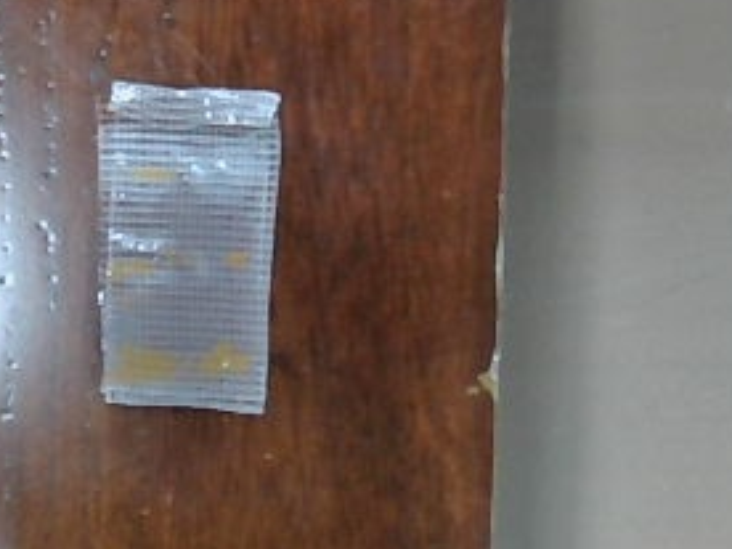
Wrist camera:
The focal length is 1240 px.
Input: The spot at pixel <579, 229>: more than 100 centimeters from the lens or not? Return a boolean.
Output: false
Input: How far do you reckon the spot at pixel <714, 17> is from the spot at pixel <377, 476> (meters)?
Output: 0.244 meters
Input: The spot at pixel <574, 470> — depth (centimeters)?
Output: 44.2 centimeters
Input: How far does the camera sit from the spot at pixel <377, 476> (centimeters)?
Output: 23.1 centimeters
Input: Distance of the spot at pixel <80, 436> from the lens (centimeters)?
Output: 22.4 centimeters
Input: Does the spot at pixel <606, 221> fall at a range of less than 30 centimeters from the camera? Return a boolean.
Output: false
